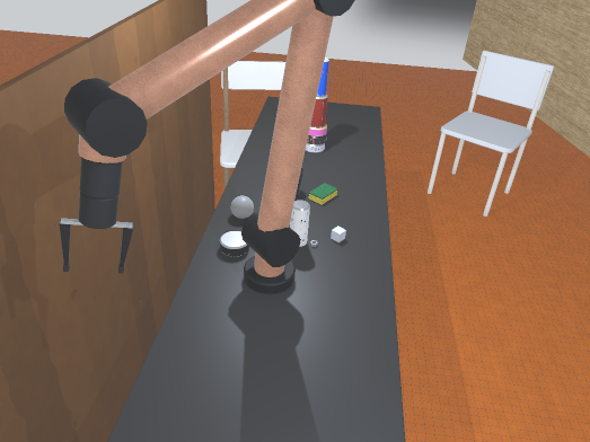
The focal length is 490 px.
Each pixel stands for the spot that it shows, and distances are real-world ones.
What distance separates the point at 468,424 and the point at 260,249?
47.04 inches

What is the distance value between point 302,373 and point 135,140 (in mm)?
596

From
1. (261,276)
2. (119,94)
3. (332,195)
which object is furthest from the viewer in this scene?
(332,195)

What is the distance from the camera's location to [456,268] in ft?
8.594

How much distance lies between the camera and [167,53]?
2.841ft

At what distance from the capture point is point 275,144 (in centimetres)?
111.2

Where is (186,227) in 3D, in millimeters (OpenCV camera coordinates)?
(-513, 29, 2341)

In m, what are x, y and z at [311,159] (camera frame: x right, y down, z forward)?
(0.065, -0.238, 1.917)

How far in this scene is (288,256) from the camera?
1.244 meters

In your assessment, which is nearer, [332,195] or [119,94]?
[119,94]

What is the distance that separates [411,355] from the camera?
211.1 centimetres

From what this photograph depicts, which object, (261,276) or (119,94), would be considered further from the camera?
(261,276)

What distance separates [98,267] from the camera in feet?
4.803

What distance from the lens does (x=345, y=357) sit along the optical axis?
3.662 ft

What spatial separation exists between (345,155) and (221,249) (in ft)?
2.560

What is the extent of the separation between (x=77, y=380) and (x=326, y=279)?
77.0 cm

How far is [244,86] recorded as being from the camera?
105.20 inches

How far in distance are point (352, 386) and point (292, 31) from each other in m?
0.752

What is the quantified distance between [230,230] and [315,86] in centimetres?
57.8

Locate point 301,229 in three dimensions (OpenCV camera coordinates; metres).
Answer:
(0.019, 0.024, 1.409)

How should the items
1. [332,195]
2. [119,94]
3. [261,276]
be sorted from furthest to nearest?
[332,195]
[261,276]
[119,94]

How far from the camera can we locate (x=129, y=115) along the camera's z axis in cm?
82.3
